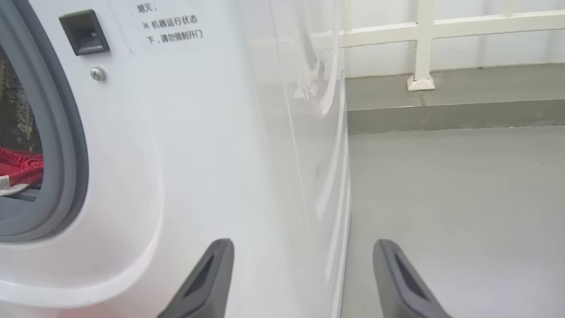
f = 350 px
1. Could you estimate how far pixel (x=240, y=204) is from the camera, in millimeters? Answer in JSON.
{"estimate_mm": 232}
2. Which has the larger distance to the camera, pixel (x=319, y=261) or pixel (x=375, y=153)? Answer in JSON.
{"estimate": "pixel (x=375, y=153)"}
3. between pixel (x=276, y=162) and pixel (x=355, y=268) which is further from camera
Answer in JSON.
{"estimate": "pixel (x=355, y=268)"}
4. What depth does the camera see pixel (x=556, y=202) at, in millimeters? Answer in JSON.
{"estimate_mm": 693}
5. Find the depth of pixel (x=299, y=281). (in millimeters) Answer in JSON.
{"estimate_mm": 268}
